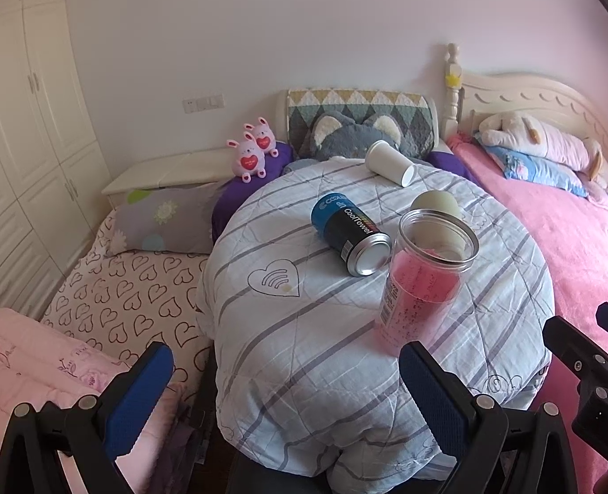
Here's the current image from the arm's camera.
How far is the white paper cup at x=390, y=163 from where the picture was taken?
approximately 50.3 centimetres
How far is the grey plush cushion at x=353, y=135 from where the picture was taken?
approximately 101.7 centimetres
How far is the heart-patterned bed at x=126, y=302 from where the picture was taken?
approximately 86.9 centimetres
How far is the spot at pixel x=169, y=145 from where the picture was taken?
approximately 148.4 centimetres
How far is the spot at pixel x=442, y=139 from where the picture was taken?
approximately 120.6 centimetres
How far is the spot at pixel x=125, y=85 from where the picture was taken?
approximately 121.4 centimetres
